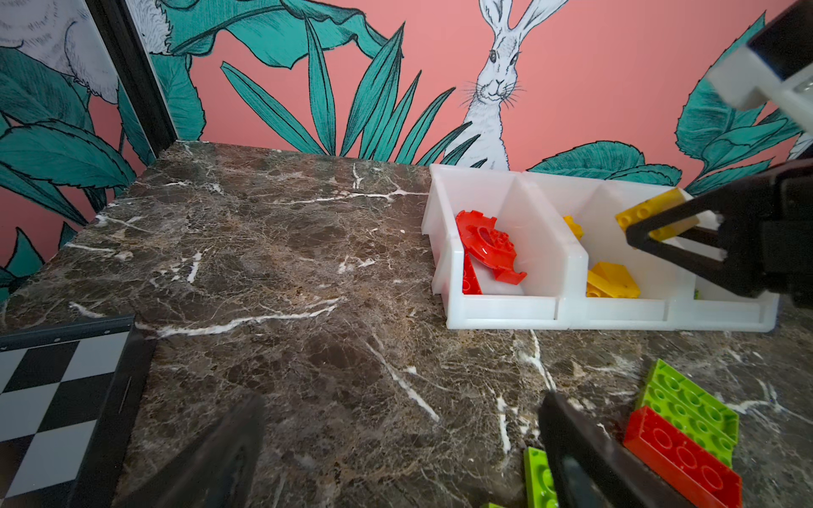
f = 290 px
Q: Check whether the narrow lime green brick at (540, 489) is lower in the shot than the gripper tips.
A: yes
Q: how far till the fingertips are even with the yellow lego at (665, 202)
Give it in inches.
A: about 5.7in
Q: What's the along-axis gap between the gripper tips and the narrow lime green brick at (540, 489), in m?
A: about 0.043m
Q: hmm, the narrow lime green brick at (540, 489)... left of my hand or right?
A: right
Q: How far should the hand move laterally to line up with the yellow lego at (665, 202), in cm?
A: right: 20.7cm
